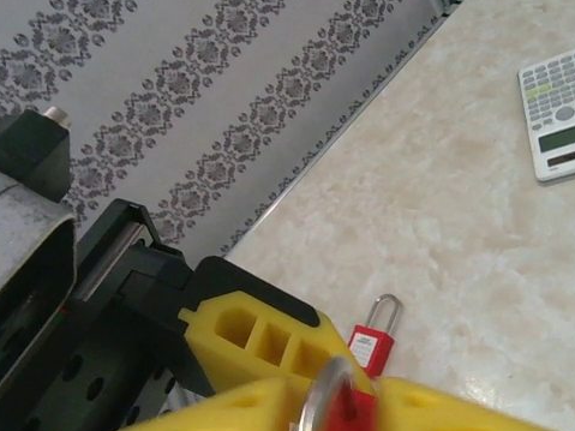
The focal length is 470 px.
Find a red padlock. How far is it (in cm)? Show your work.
Position in the image: (370, 345)
Edges: (357, 326), (394, 341)
Apparent size = √((394 - 357)² + (341 - 326)²) = 40 px
Physical size ≈ 3.9 cm
Distance from the camera = focal length · physical size / apparent size = 470 · 3.9 / 40 = 45.8 cm
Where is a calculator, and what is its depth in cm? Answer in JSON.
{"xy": [569, 123], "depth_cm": 47.7}
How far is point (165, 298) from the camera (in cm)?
13.0
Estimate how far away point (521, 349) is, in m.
0.396
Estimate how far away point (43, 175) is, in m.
0.086
